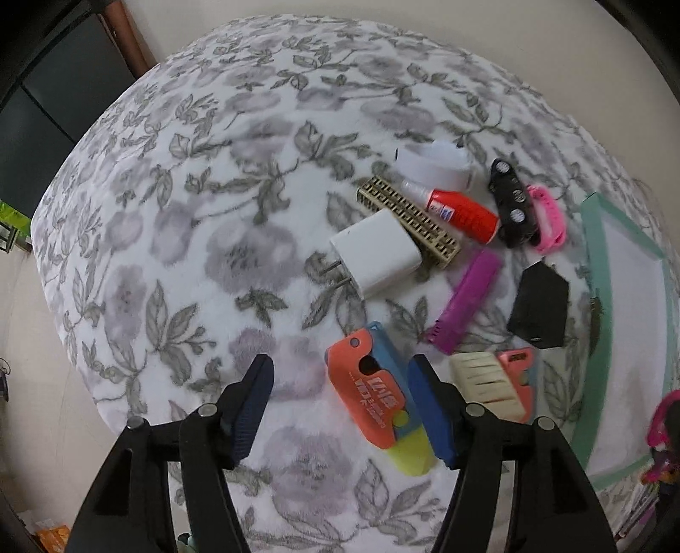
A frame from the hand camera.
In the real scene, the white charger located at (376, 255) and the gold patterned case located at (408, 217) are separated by 41 mm, point to point.
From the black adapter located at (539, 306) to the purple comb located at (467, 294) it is 53 mm.
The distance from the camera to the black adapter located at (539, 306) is 135 mm.
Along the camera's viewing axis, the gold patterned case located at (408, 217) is 164 mm out.
